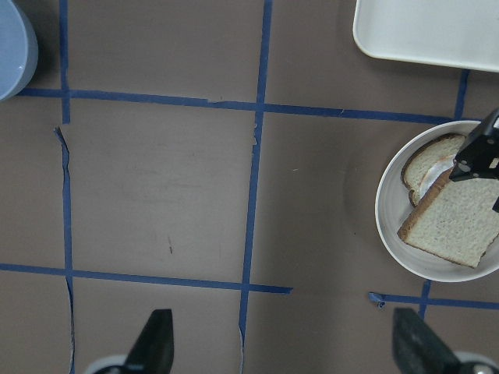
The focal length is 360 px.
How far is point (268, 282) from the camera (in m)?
0.489
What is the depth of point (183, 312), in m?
0.502
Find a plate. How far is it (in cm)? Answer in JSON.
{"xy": [392, 208], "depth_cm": 45.8}
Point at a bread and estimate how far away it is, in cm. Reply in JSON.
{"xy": [446, 146], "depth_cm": 43.0}
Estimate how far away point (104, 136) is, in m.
0.458
